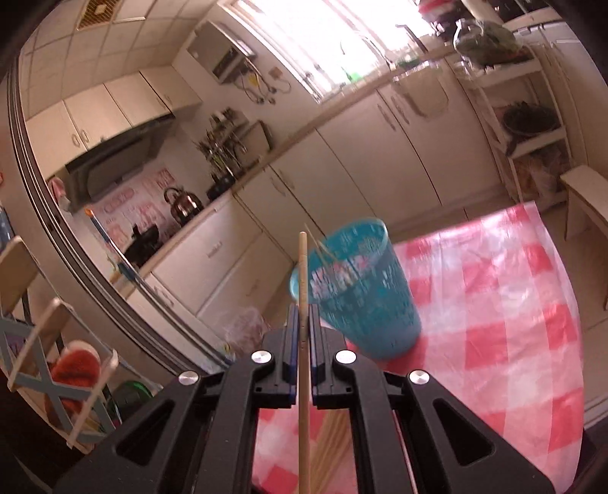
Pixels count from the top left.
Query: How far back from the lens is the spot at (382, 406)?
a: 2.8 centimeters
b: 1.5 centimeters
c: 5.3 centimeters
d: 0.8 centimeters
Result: c
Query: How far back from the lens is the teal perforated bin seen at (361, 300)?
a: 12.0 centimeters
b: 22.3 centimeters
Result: b
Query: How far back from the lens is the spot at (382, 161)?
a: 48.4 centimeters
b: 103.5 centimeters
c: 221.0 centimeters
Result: b
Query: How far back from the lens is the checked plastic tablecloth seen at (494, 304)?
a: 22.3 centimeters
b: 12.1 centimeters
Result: a
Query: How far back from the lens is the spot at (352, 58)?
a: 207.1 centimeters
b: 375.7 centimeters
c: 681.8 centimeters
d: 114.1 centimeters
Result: d
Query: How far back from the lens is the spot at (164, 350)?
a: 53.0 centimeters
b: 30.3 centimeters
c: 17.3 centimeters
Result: a
